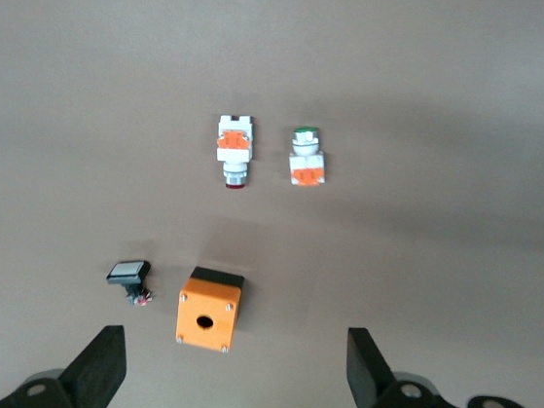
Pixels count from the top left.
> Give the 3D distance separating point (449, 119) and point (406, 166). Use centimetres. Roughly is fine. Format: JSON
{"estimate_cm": 7}
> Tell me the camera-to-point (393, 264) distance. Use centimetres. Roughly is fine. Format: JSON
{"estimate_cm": 49}
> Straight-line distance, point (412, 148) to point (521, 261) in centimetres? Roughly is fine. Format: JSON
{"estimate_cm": 20}
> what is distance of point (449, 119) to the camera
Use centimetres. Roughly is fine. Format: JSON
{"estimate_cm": 42}
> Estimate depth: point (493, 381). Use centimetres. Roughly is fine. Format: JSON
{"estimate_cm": 53}
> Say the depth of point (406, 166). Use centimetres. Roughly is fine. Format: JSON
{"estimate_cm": 44}
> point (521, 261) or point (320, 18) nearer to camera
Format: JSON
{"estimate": "point (320, 18)"}
